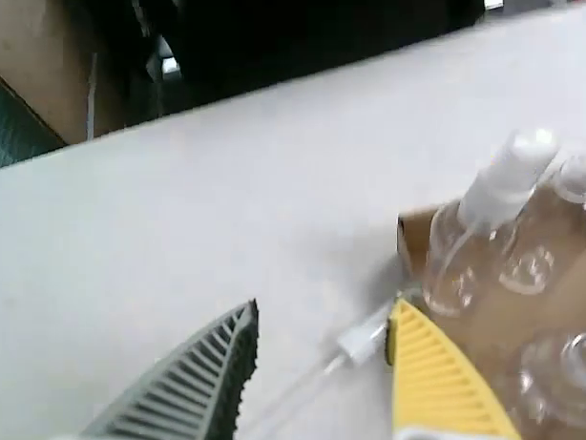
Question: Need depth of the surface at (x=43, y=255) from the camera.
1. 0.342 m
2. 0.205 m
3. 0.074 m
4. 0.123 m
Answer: 1

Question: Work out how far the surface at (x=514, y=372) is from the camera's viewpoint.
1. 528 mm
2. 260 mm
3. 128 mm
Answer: 2

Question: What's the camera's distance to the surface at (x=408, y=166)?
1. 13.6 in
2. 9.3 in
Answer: 1

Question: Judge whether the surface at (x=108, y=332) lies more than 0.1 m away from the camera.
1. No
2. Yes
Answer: 2

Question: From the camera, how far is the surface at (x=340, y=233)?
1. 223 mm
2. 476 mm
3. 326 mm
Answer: 3

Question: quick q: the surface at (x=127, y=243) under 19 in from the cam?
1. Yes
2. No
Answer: 1

